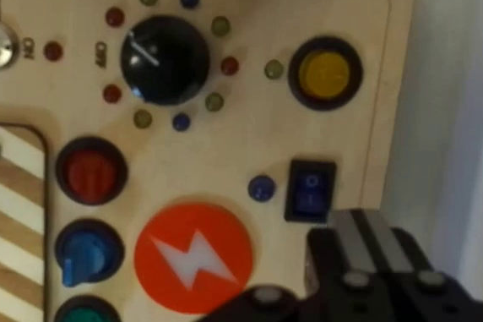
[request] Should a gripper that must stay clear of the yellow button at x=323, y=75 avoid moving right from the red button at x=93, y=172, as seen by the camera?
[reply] Yes
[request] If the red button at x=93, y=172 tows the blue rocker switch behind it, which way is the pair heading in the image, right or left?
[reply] Left
